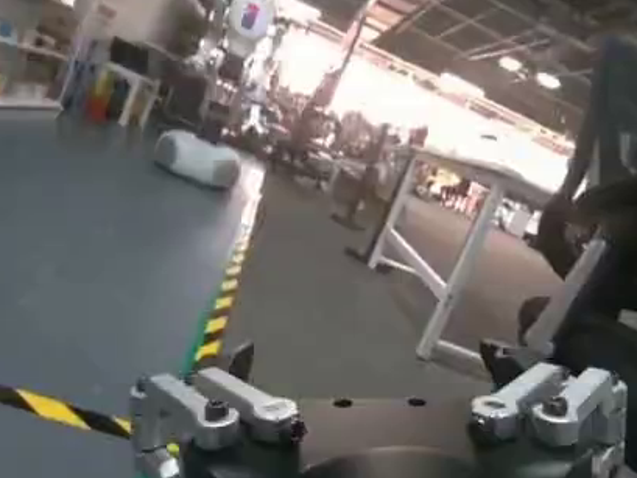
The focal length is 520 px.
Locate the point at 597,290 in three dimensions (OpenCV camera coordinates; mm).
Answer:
(369, 68, 660)

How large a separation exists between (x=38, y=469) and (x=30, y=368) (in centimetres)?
29.5

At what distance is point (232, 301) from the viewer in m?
1.817

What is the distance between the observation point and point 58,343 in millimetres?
1187

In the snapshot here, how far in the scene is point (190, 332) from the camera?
147.6 cm

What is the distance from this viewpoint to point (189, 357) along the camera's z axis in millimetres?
1333

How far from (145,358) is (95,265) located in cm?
56.4

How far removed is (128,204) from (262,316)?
3.704 feet

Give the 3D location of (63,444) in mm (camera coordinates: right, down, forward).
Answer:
(-430, 346, 893)

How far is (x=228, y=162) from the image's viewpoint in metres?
3.804

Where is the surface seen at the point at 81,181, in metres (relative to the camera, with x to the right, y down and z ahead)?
(-1.177, -0.287, 2.625)

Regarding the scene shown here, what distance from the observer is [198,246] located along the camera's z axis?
2305 mm

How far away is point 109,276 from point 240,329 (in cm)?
44.1

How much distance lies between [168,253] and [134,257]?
0.689 feet

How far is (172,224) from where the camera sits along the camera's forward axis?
248.5 cm

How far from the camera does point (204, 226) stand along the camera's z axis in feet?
8.802

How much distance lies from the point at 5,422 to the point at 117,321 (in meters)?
0.495

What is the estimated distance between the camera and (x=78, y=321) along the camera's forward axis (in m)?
1.313
